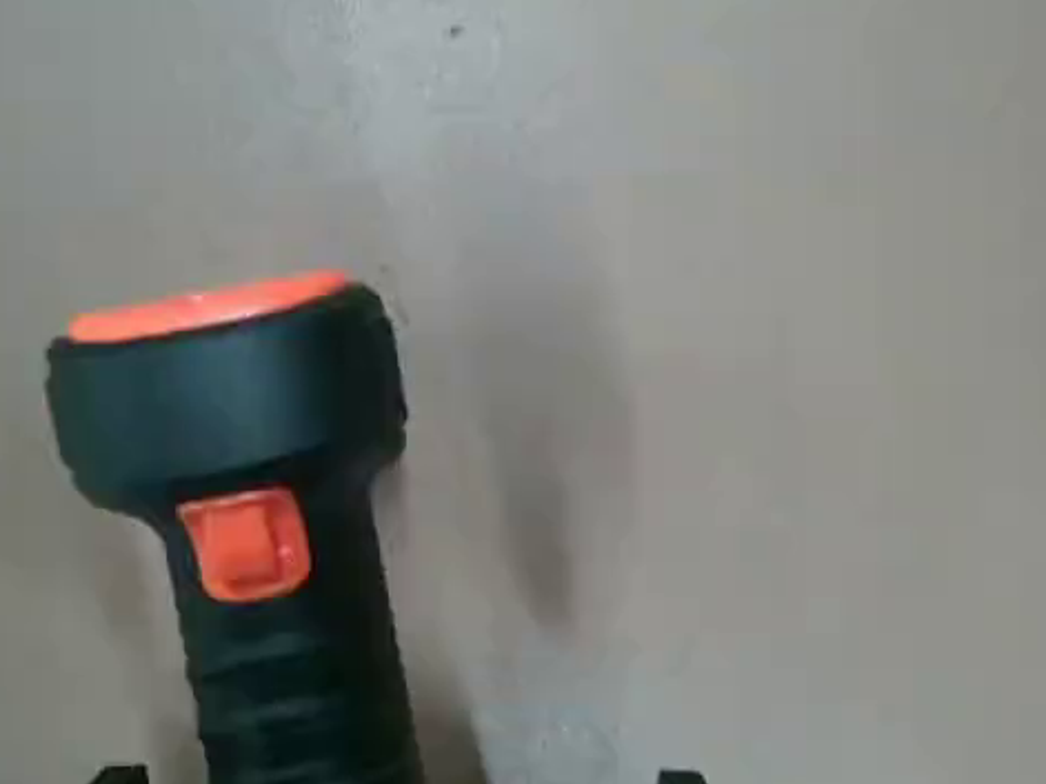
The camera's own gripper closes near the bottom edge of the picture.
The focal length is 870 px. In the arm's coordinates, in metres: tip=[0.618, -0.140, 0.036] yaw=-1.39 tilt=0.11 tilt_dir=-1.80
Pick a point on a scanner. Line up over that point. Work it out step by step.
Scanner: pixel (272, 622)
Where the gripper would land: (409, 782)
Error right in the image ≈ -0.019 m
Error up in the image ≈ 0.041 m
Image right, in the arm's axes = (cos(yaw), sin(yaw)) = (cos(-1.39), sin(-1.39)) = (0.180, -0.984)
Image up, in the arm's axes = (-sin(yaw), cos(yaw)) = (0.984, 0.180)
Move = error right × image right + error up × image up = -0.019 × (0.180, -0.984) + 0.041 × (0.984, 0.180) = (0.037, 0.026) m
New position = tip + move = (0.618, -0.140) + (0.037, 0.026) = (0.655, -0.114) m
Length of the move = √(0.037² + 0.026²) = 0.045 m
Lined up to begin with (within 0.02 m)? 0.045 ≥ 0.02, so no
